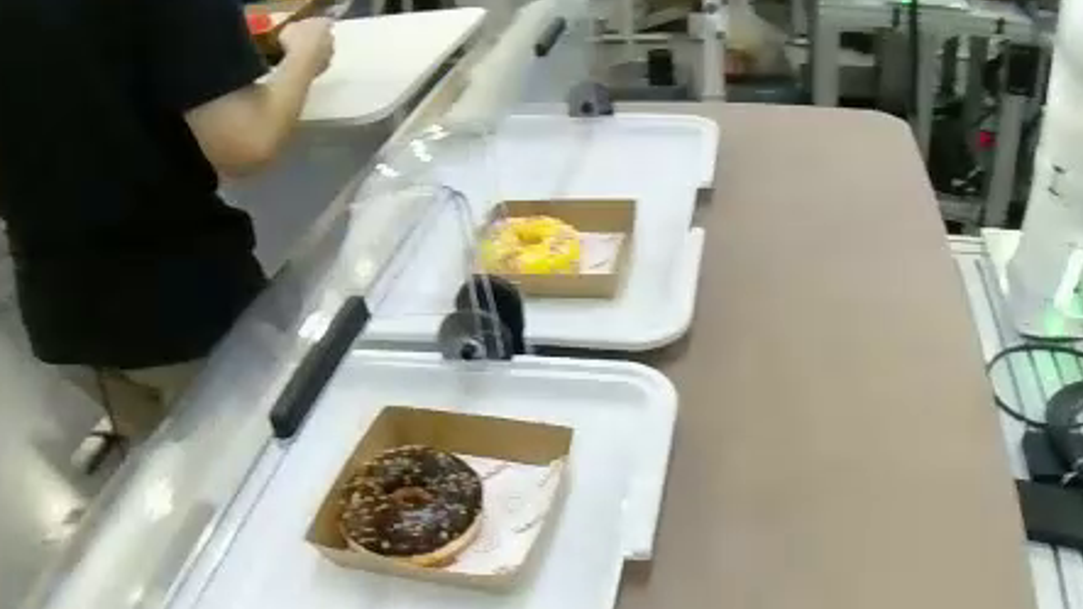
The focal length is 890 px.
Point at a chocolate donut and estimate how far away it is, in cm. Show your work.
Position in the image: (409, 502)
Edges: (338, 501), (482, 501)
Apparent span = 482 − 338 = 144 px
Physical span ≈ 9.4 cm
Distance from the camera = focal length × physical span ÷ apparent span = 890 × 9.4 ÷ 144 = 58.1 cm
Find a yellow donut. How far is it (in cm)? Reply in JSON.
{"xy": [531, 245], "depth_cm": 77.6}
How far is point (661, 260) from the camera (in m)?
0.789
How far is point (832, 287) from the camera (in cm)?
74.6
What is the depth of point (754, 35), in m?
2.610
